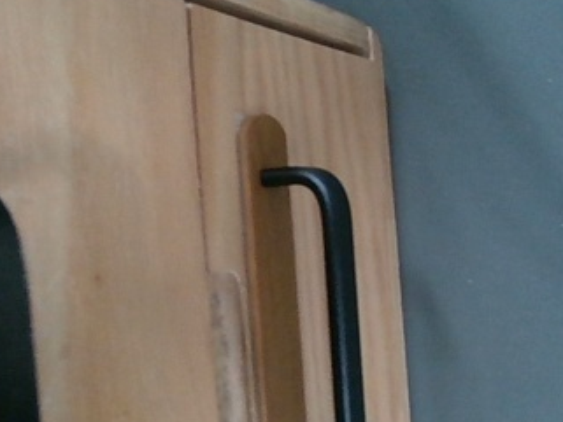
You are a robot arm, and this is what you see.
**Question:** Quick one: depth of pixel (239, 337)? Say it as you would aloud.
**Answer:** nine inches

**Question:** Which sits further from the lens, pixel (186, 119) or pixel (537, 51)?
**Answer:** pixel (537, 51)

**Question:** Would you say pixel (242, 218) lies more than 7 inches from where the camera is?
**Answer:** yes

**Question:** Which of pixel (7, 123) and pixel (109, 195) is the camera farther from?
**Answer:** pixel (109, 195)

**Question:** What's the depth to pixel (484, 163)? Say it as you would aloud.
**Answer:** fourteen inches

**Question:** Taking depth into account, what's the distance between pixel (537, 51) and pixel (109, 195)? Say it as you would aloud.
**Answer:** nine inches

